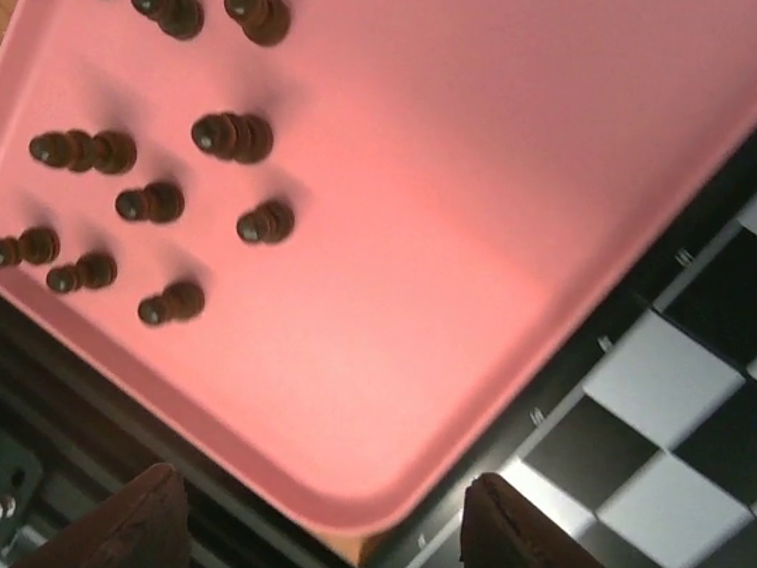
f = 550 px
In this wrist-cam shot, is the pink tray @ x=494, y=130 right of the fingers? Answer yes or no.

Yes.

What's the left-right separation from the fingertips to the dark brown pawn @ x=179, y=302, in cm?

Something like 5.6 centimetres left.

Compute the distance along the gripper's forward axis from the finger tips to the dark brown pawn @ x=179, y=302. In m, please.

Around 0.112 metres forward.

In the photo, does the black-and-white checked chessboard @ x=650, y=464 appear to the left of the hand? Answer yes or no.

No.

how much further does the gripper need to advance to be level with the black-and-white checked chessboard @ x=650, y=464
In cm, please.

Around 6.6 centimetres forward.

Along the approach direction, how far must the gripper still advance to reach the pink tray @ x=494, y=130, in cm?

Approximately 11.3 centimetres.

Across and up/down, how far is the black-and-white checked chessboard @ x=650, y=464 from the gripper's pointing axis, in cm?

Move the gripper 10.2 centimetres right and 5.0 centimetres down.

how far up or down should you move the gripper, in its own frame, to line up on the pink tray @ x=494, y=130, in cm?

For the arm to point straight at the pink tray @ x=494, y=130, its up/down shift in the tool frame is 4.6 centimetres up.

